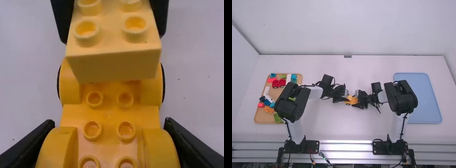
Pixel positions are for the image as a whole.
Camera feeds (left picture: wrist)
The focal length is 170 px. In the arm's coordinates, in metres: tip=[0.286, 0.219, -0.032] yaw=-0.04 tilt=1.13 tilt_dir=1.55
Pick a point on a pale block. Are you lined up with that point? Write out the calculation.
Pale block: pixel (113, 62)
Going straight down, the gripper lands at: (108, 128)
Error right in the image ≈ 0.005 m
Error up in the image ≈ 0.006 m
Image right, in the arm's axes = (cos(yaw), sin(yaw)) = (cos(-0.04), sin(-0.04)) = (0.999, -0.040)
Image up, in the arm's axes = (-sin(yaw), cos(yaw)) = (0.040, 0.999)
Move = error right * image right + error up * image up = 0.005 * (0.999, -0.040) + 0.006 * (0.040, 0.999) = (0.005, 0.006) m
Target = tip + move = (0.286, 0.219) + (0.005, 0.006) = (0.291, 0.225) m
Distance to move = sqrt(0.005^2 + 0.006^2) = 0.008 m
Lined up (within 0.02 m)? 0.008 < 0.02, so yes
